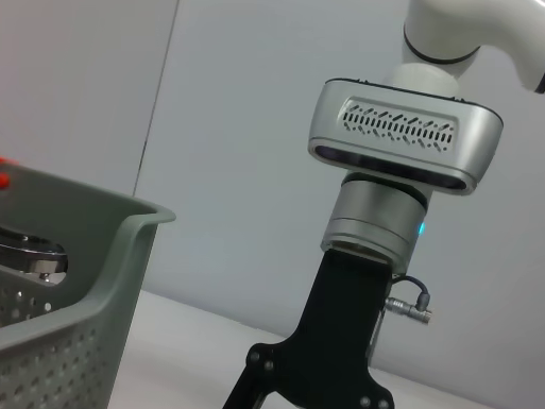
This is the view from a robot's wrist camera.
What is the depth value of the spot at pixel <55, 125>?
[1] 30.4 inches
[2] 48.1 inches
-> 1
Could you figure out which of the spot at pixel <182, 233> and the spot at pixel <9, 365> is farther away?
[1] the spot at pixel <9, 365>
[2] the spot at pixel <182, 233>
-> 2
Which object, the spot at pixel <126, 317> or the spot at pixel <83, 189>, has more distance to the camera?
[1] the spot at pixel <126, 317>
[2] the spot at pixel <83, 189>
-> 2
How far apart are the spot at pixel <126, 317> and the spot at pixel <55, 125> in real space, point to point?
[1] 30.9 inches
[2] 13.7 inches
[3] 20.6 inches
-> 3
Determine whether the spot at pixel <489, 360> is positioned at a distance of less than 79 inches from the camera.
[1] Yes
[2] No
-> 1
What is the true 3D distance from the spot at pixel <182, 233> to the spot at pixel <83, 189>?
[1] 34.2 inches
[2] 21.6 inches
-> 2
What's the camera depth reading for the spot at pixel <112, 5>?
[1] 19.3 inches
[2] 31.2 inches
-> 2
